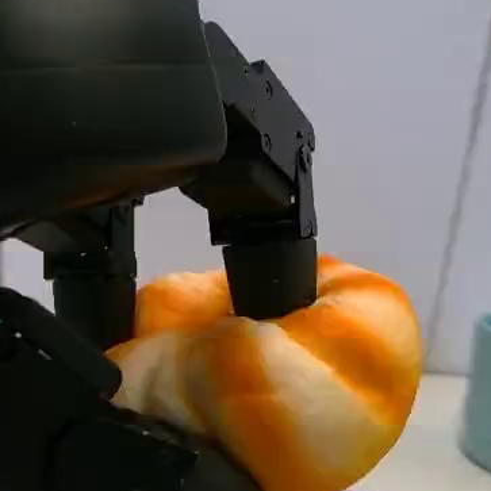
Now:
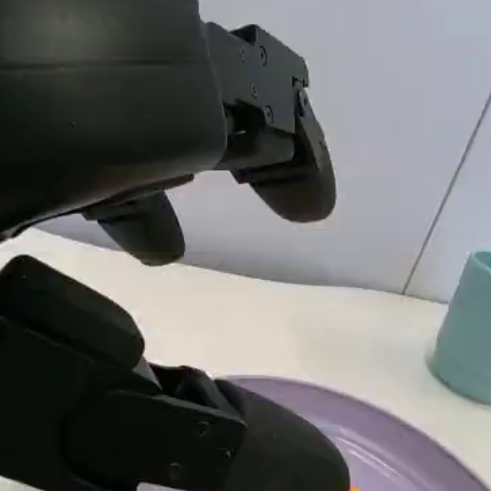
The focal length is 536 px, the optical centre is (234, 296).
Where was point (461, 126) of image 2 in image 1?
[442, 192]
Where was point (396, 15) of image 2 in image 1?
[352, 99]
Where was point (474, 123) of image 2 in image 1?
[454, 188]
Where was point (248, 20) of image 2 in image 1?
hidden
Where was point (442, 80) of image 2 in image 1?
[412, 152]
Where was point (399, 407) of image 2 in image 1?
out of view
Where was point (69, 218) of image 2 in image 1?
hidden
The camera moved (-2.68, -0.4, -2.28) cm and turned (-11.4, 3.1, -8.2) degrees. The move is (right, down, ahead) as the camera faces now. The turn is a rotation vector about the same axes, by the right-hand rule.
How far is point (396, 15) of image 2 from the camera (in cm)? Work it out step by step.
In image 1: (352, 99)
Lens distortion: too large to triangulate
Depth ≈ 39.8 cm
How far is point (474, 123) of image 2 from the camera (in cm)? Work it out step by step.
In image 1: (454, 188)
Lens distortion: small
Without the rotation = (454, 188) rotated by (11.4, -3.1, 8.2) degrees = (453, 108)
Parallax in x = 453 - 474 = -21 px
Pixels from centre = 453 - 234 = 219 px
Depth = (focal length × move right - pixels from centre × move ahead) / parallax = (536 × (-2.68) - 219 × (-2.28)) / (-21) = (-1436.48 - (-499.32)) / (-21) = -937.16 / (-21) = 44.6 cm
